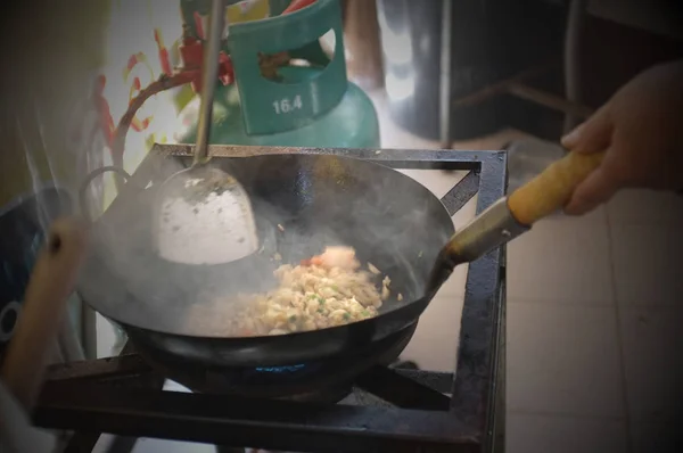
Please report the distance between the lens and the wok rim at pixel [302, 334]. Roughly is fine. Spell it out.
Eighty-three centimetres.
Has the wok handle at pixel [515, 214] got more than 38 centimetres of space between it and the camera? Answer yes or no.
Yes.
which is nearer, the point at [21, 228] or the point at [302, 340]
The point at [302, 340].
Depth of the point at [55, 166] from the viewer? Roughly is fine. Spell it out.
One hundred ten centimetres.
Give the depth of the point at [276, 167] relative to the camera. Roughly is fine. Spell it out.
One hundred sixteen centimetres.
I want to know how far the wok handle at pixel [515, 214] is from the point at [55, 166]. Roughly is fine. Spell it out.
Fifty-three centimetres.
